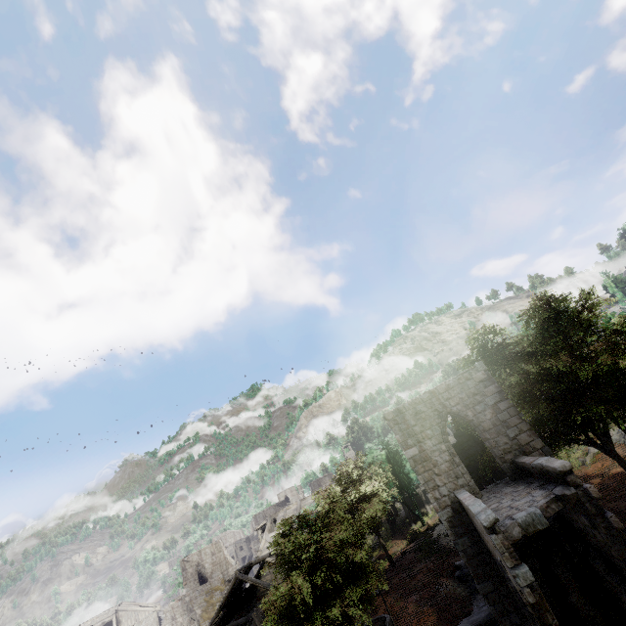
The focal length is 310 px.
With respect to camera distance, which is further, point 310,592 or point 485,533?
point 310,592

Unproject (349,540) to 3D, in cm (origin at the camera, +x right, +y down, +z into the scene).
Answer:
(168, 1042, 1434)

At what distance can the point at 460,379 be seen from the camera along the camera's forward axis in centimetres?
1691

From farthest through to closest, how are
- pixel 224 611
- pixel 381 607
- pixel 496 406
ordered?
pixel 224 611
pixel 381 607
pixel 496 406

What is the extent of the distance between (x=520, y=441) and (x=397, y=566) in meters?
16.2

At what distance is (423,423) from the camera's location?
16.6 metres

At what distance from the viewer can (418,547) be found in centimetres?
2495

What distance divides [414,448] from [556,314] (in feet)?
34.5

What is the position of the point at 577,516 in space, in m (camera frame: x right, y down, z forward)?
(9.48, 7.30, 11.21)

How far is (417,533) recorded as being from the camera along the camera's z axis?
30.8 meters

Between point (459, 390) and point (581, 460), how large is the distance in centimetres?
1558

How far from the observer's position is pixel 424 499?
36031 millimetres

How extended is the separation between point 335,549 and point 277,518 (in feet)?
95.7

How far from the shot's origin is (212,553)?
4666 cm

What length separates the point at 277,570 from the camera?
49.0 ft

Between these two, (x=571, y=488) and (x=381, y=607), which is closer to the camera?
(x=571, y=488)

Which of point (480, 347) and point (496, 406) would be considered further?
point (480, 347)

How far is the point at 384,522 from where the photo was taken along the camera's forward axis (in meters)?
50.2

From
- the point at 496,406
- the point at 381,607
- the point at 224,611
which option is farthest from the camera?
the point at 224,611

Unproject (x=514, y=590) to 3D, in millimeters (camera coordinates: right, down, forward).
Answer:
(6887, 9455, 10672)

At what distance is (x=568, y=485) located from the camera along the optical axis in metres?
10.5

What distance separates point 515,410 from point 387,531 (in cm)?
2930

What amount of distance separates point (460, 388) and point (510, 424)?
2676 millimetres
